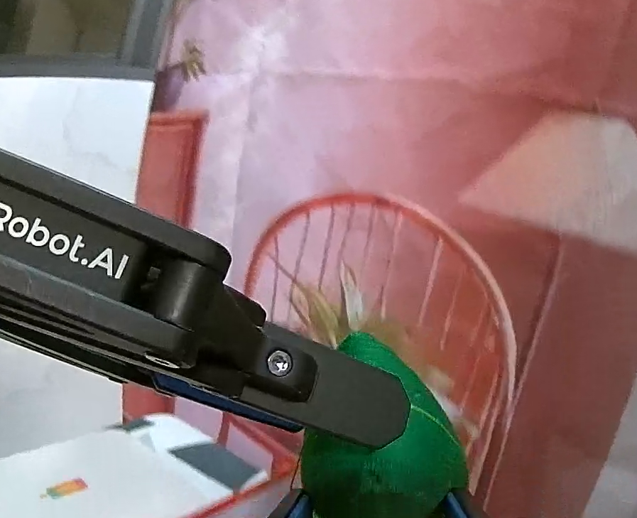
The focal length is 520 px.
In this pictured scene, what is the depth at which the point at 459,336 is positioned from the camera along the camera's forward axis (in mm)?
555

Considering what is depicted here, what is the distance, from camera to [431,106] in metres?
0.578

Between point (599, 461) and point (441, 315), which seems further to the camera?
point (441, 315)

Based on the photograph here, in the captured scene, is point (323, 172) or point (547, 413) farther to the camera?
point (323, 172)

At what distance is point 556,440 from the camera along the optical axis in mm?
481

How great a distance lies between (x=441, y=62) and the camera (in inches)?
22.44

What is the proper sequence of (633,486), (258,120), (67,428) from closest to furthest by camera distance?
1. (633,486)
2. (258,120)
3. (67,428)

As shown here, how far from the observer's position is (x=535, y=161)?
19.73 inches

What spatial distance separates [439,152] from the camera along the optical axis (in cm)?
57.2

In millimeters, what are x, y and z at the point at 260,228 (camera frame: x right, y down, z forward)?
(-81, -44, 749)

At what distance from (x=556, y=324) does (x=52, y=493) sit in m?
0.537

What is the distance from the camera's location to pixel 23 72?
1.045 meters

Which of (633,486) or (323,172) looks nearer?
(633,486)

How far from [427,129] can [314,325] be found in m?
0.285

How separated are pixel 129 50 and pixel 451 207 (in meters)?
1.054

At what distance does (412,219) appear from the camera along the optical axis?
59.3 centimetres

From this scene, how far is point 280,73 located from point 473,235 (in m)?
0.373

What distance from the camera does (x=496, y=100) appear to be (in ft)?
1.731

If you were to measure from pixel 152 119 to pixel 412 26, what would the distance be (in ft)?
1.741

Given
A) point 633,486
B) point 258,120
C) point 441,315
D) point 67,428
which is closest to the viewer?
point 633,486

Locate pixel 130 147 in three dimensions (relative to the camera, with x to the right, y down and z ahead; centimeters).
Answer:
(-42.0, -26.2, 112.5)

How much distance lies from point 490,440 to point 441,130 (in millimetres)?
347

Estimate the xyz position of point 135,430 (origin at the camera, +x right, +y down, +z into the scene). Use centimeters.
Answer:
(-23.2, 20.2, 61.0)
